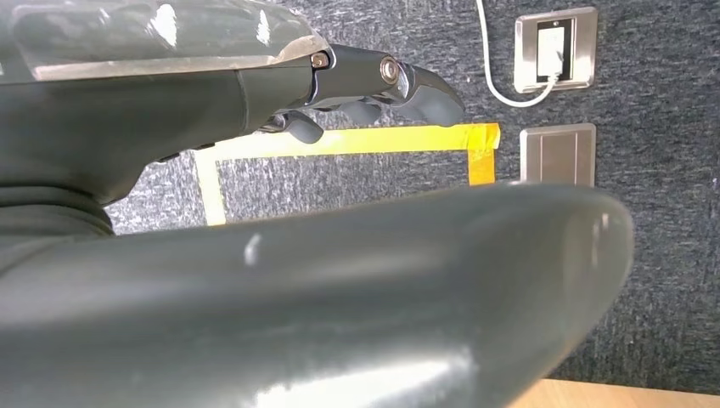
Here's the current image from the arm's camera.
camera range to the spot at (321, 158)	71.3 centimeters
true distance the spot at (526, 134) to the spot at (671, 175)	26.6 centimeters
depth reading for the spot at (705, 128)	61.8 centimeters
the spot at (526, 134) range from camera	65.3 centimeters
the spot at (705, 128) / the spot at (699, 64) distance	10.8 centimeters
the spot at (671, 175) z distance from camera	64.6 centimeters
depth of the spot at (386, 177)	70.8 centimeters
